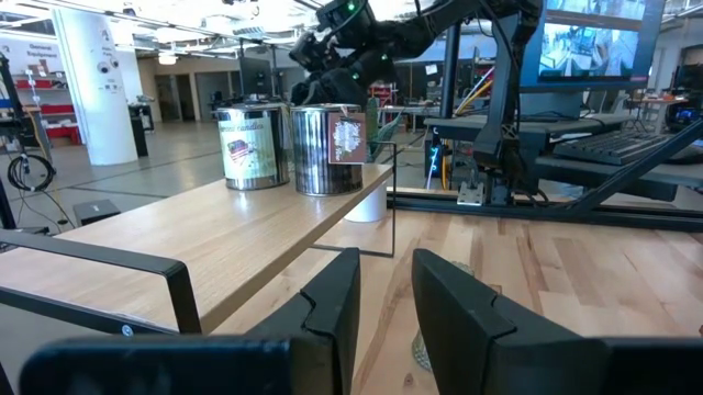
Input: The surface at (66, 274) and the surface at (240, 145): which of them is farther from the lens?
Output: surface at (240, 145)
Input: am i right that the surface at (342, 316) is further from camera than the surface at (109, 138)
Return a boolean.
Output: false
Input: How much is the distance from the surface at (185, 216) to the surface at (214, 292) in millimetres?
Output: 141
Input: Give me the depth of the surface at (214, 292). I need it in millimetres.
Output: 199
